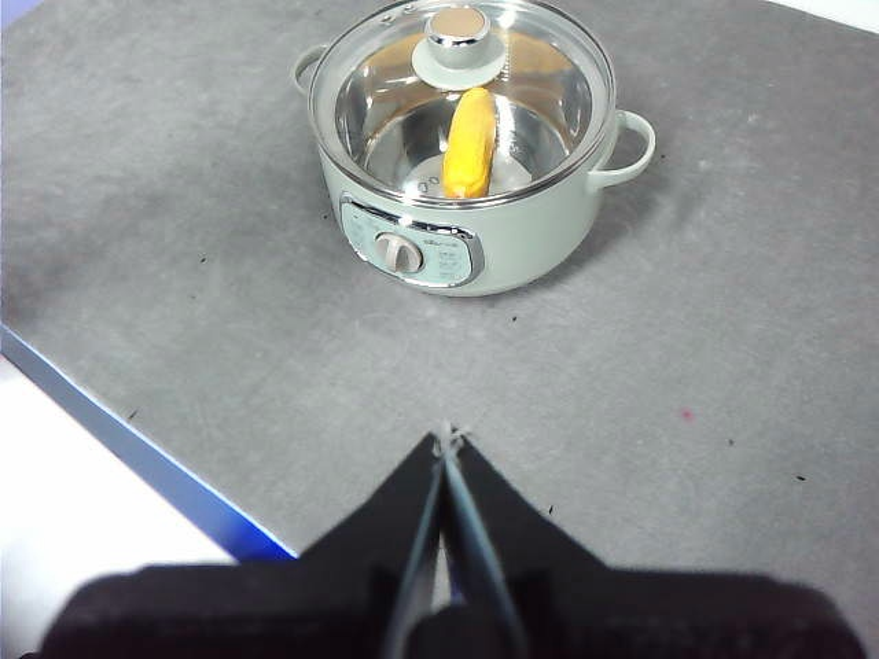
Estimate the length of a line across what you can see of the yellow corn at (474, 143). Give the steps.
Real size ≈ 3.9 cm
Edges: (449, 140), (493, 146)
Size in pixels = √((493 - 449)² + (146 - 140)²) = 44 px
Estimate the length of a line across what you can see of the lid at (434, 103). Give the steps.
Real size ≈ 23.9 cm
Edges: (309, 103), (613, 103)
Size in pixels = 613 - 309 = 304 px
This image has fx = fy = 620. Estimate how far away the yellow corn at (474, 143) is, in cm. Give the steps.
Distance = focal length · real size / size in pixels = 620 · 3.9 / 44 = 55.0 cm
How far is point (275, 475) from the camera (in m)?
0.486
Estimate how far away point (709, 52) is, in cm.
68.9
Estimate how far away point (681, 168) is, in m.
0.613
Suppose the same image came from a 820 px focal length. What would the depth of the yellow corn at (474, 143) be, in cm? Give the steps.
Distance = focal length · real size / size in pixels = 820 · 3.9 / 44 = 72.7 cm
